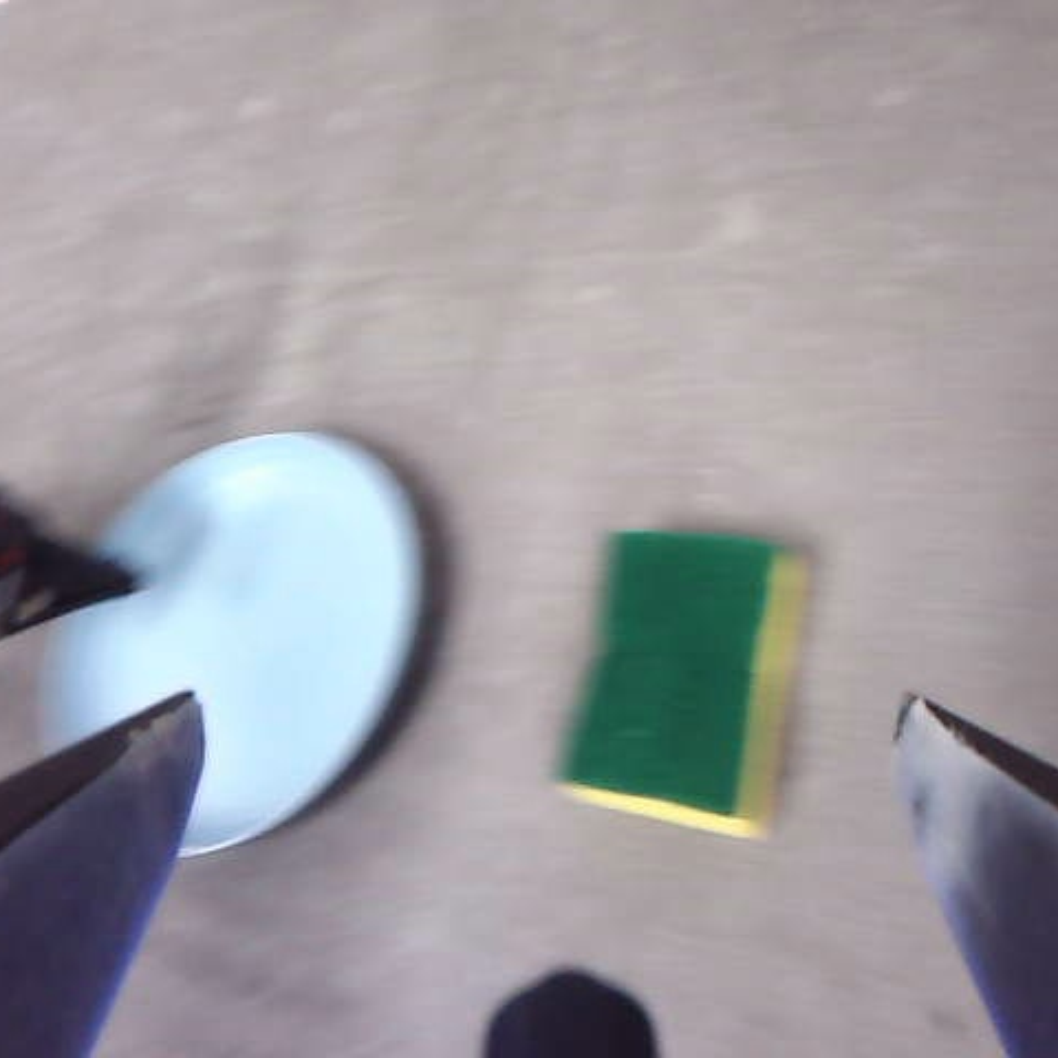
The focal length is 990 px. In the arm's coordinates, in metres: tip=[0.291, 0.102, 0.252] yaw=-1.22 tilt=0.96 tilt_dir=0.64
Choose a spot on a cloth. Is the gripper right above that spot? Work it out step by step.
Cloth: at (684, 673)
Going straight down, the gripper lands at: (827, 956)
Error right in the picture ≈ -0.033 m
Error up in the picture ≈ 0.090 m
Picture right, in the arm's axes = (cos(yaw), sin(yaw)) = (cos(-1.22), sin(-1.22)) = (0.344, -0.939)
Picture up, in the arm's axes = (-sin(yaw), cos(yaw)) = (0.939, 0.344)
Move = error right · picture right + error up · picture up = -0.033 · (0.344, -0.939) + 0.090 · (0.939, 0.344) = (0.073, 0.062) m
New position = tip + move = (0.291, 0.102) + (0.073, 0.062) = (0.364, 0.164) m
Distance to move = √(0.073² + 0.062²) = 0.096 m
Lined up (within 0.02 m)? 0.096 ≥ 0.02, so no
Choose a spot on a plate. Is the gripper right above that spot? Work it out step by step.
Plate: at (252, 631)
Going straight down, the gripper lands at: (827, 956)
Error right in the picture ≈ -0.248 m
Error up in the picture ≈ 0.151 m
Picture right, in the arm's axes = (cos(yaw), sin(yaw)) = (cos(-1.22), sin(-1.22)) = (0.344, -0.939)
Picture up, in the arm's axes = (-sin(yaw), cos(yaw)) = (0.939, 0.344)
Move = error right · picture right + error up · picture up = -0.248 · (0.344, -0.939) + 0.151 · (0.939, 0.344) = (0.056, 0.285) m
New position = tip + move = (0.291, 0.102) + (0.056, 0.285) = (0.347, 0.387) m
Distance to move = √(0.056² + 0.285²) = 0.290 m
Lined up (within 0.02 m)? 0.290 ≥ 0.02, so no
